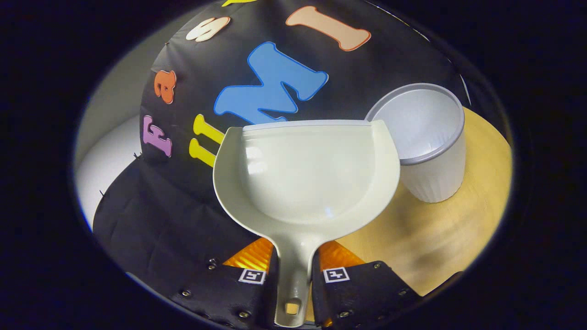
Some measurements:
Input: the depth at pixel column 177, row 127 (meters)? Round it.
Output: 0.59 meters
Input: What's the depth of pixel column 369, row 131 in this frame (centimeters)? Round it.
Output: 16 centimeters
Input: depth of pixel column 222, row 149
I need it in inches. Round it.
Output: 7 inches
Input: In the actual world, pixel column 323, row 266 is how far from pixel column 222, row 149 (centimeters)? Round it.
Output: 18 centimeters
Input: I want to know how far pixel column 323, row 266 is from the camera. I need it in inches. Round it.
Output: 3 inches
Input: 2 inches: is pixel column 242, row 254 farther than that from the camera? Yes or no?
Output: Yes
